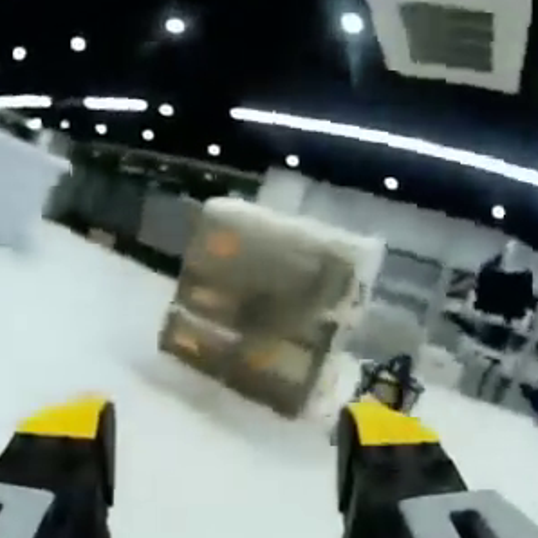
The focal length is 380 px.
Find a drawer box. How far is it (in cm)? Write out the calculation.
Location: (262, 306)
Endpoints: (239, 390), (297, 215)
Span in pixels = sqrt((297 - 239)^2 + (390 - 215)^2) = 184 px
Physical span ≈ 23.4 cm
Depth = focal length * physical span / span in pixels = 380 * 23.4 / 184 = 48.3 cm
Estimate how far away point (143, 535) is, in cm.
16.1
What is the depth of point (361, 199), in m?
5.337
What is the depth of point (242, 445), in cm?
32.6
